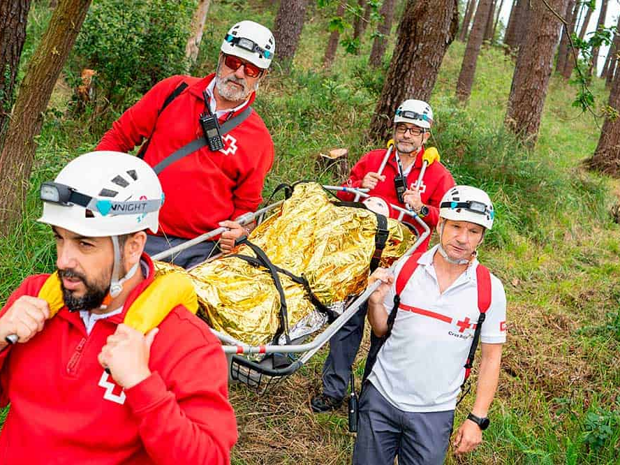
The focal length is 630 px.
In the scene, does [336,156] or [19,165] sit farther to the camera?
[336,156]

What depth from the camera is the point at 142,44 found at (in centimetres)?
830

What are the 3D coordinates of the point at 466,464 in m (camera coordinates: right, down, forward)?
(1.17, 1.74, 4.73)

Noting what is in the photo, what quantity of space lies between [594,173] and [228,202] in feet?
38.1

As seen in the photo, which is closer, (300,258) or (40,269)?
(300,258)

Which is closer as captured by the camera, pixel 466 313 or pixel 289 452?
pixel 466 313

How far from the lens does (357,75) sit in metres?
11.5

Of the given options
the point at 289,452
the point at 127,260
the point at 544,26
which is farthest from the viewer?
the point at 544,26

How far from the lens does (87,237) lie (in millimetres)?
2171

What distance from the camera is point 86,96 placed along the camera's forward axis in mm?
7840

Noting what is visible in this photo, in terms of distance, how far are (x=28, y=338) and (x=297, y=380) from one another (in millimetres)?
3633

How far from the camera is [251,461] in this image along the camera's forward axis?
442cm

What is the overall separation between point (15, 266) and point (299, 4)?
29.3 feet

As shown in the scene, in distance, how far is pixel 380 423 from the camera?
11.9 ft

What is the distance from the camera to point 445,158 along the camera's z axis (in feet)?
30.8

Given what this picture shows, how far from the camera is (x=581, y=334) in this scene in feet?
21.9

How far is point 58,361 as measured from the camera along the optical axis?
2149mm

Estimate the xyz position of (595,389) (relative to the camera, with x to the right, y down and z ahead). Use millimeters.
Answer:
(2612, 1439, 5808)

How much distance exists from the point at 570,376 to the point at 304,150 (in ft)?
14.2

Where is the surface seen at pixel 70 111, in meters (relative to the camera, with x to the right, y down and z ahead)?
(-3.01, -1.52, 7.83)

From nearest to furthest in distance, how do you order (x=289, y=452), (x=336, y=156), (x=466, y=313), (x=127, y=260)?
(x=127, y=260)
(x=466, y=313)
(x=289, y=452)
(x=336, y=156)

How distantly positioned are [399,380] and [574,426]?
2244 mm

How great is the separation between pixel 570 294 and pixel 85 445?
674cm
